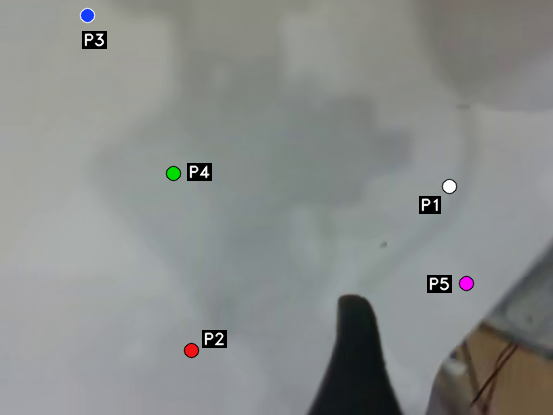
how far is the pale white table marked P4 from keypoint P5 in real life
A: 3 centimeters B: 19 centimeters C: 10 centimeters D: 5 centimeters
B
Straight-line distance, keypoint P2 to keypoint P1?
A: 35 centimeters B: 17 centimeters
B
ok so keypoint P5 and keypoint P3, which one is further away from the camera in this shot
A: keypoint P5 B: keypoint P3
A
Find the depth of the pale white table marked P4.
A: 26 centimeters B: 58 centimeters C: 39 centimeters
A
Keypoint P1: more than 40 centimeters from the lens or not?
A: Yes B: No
B
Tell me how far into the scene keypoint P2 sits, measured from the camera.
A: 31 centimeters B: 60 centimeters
A
